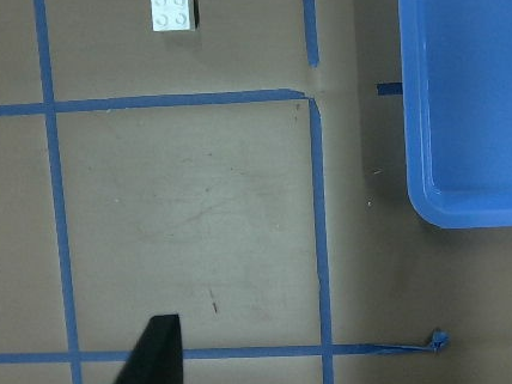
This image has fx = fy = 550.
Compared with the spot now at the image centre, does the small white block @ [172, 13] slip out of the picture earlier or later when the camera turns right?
Earlier
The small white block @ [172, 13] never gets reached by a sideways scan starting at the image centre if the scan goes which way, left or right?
Right
